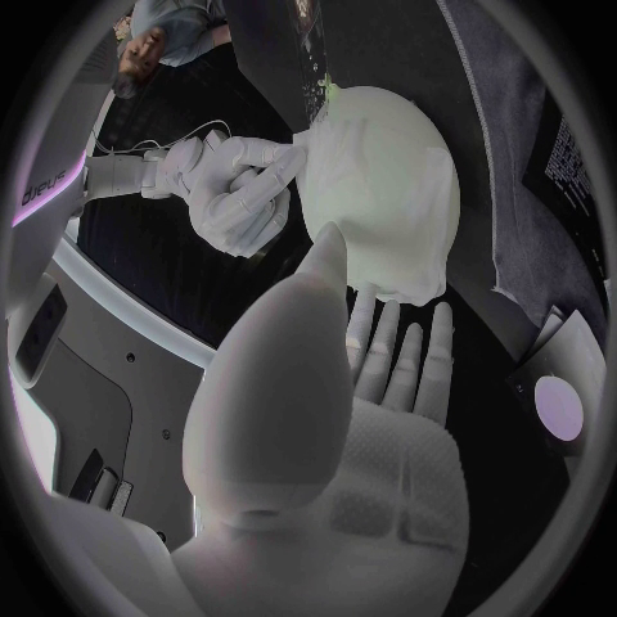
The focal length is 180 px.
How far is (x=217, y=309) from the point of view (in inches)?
50.64

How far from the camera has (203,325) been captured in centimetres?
130.4

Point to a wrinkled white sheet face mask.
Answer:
[386, 193]

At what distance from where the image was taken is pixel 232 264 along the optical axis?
1164 millimetres

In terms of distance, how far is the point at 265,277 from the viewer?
128.1 cm

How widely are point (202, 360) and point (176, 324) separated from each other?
32.0 centimetres

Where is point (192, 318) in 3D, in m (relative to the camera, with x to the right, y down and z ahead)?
(-0.976, 0.057, 1.221)

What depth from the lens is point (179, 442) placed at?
32.76 inches

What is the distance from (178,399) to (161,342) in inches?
13.58

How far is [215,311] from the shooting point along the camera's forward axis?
4.219ft

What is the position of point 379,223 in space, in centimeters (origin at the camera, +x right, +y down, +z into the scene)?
(4.6, -4.7, 10.8)

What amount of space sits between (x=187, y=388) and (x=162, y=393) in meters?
0.200

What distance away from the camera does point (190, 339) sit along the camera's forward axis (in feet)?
3.982

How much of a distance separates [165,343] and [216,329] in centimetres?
45.6

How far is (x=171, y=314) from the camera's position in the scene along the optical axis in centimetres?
110.9
